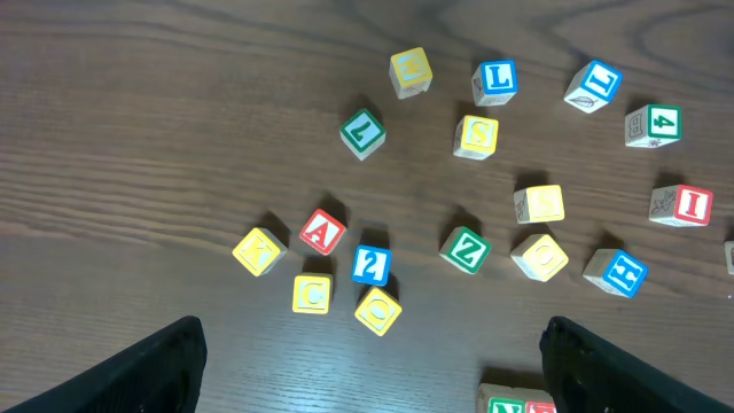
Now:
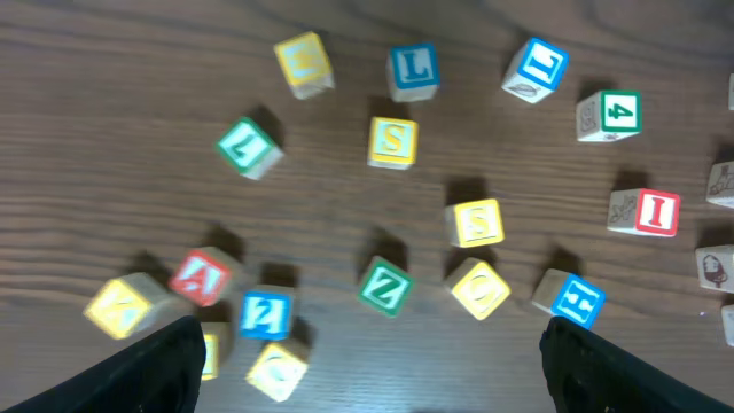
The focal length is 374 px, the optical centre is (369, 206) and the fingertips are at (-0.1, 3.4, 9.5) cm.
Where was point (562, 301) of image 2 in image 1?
[611, 271]
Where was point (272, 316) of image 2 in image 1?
[377, 266]
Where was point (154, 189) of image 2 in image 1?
[279, 163]
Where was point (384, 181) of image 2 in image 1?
[465, 169]
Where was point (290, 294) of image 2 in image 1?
[389, 251]
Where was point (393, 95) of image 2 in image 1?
[477, 100]
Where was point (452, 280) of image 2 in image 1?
[519, 250]
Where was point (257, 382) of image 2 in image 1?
[363, 318]
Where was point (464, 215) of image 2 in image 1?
[534, 196]
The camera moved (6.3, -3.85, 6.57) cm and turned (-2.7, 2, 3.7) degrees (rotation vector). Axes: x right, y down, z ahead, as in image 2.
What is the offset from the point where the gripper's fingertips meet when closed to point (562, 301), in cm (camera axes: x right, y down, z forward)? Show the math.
Same point in image 1: (611, 271)
Lens distortion: small
With the camera's turn undone = (611, 271) rotated by (2.7, -2, -3.7) degrees = (595, 237)
Parallax in y = 237 − 301 = -64 px
Pixels from centre = 237 − 206 = 31 px
Depth = (focal length × move down − pixels from centre × move ahead) ÷ parallax = (374 × (-3.85) − 31 × 6.57) ÷ (-64) = (-1439.9 − 203.67) ÷ (-64) = -1643.57 ÷ (-64) = 25.7 cm
Right of the camera = (x − centre x) × depth ÷ focal length = (562 − 369) × 25.7 ÷ 374 = 13.3 cm
Down from the camera = (y − centre y) × depth ÷ focal length = (301 − 206) × 25.7 ÷ 374 = 6.5 cm
Offset = (right, down, depth) − fingertips = (13.3, 6.5, 25.7) − (-0.1, 3.4, 9.5) = (13.4, 3.1, 16.2) cm
Would the fingertips close on that exact spot? no
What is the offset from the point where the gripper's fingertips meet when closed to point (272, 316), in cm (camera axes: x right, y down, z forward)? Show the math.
Same point in image 1: (377, 266)
Lens distortion: small
With the camera's turn undone = (377, 266) rotated by (2.7, -2, -3.7) degrees = (367, 248)
Parallax in x = 367 − 272 = 95 px
Pixels from centre = 367 − 369 = -2 px
Depth = (focal length × move right − pixels from centre × move ahead) ÷ parallax = (374 × 6.3 − (-2) × 6.57) ÷ 95 = (2356.2 − (-13.14)) ÷ 95 = 2369.34 ÷ 95 = 24.9 cm
Right of the camera = (x − centre x) × depth ÷ focal length = (272 − 369) × 24.9 ÷ 374 = -6.5 cm
Down from the camera = (y − centre y) × depth ÷ focal length = (316 − 206) × 24.9 ÷ 374 = 7.3 cm
Offset = (right, down, depth) − fingertips = (-6.5, 7.3, 24.9) − (-0.1, 3.4, 9.5) = (-6.4, 3.9, 15.4) cm
Would the fingertips close on that exact spot? no
